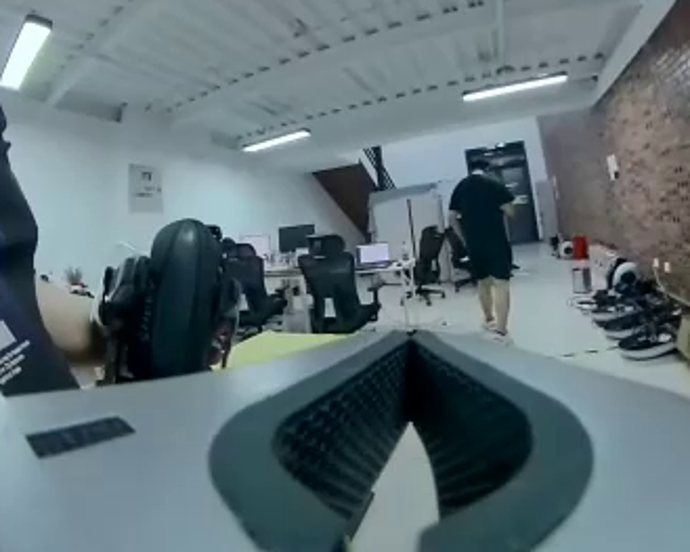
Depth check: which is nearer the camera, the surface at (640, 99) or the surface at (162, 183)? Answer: surface at (640, 99)
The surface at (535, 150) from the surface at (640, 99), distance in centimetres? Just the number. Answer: 354
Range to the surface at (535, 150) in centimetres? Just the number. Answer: 516
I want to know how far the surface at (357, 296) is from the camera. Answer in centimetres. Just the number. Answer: 274
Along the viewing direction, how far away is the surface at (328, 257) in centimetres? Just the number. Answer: 260
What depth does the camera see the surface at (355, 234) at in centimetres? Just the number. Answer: 650
